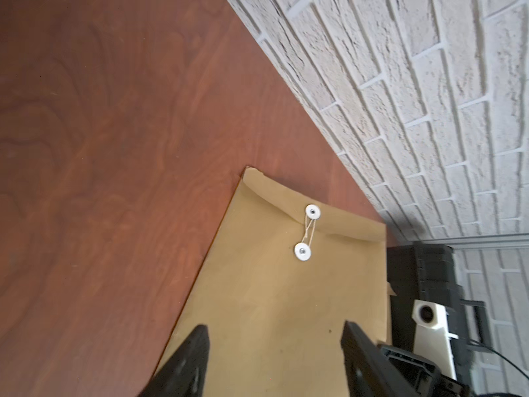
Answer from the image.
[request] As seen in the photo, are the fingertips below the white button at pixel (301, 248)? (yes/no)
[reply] Yes
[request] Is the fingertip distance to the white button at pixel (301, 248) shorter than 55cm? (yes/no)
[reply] Yes
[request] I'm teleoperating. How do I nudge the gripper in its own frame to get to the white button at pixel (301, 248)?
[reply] Right: 3.3cm, down: 10.6cm, forward: 19.2cm
